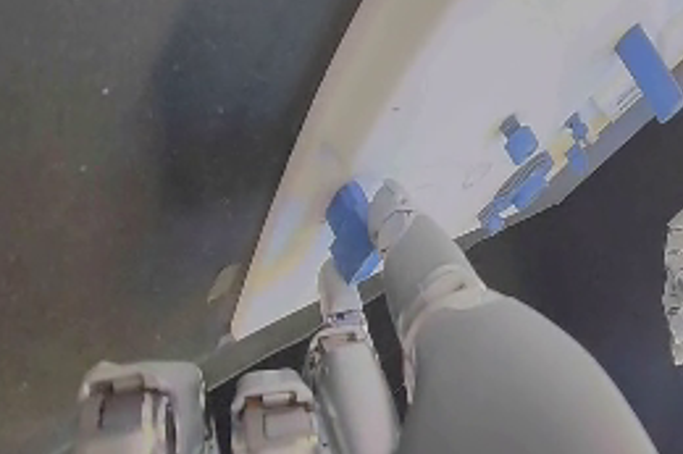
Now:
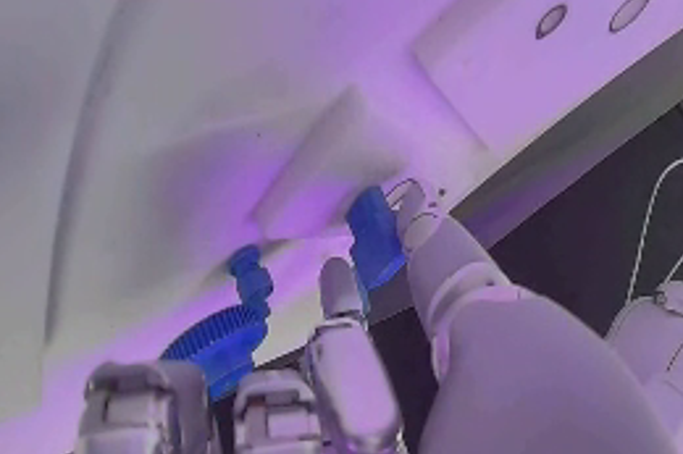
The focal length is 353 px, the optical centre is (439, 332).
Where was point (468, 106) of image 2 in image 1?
[666, 47]
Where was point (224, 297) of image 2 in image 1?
[546, 138]
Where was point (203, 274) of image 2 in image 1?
[558, 118]
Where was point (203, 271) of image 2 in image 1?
[560, 116]
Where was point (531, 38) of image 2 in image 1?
out of view
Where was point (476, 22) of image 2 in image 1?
[681, 19]
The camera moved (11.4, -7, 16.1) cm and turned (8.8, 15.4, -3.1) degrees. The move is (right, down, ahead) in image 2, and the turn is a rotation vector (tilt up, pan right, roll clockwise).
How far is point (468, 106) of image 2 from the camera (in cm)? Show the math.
Same point in image 1: (666, 47)
Lens distortion: too large to triangulate
Depth by eye ≈ 11.9 cm
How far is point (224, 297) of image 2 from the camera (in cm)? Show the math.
Same point in image 1: (546, 138)
Lens distortion: too large to triangulate
Depth by eye ≈ 14.0 cm
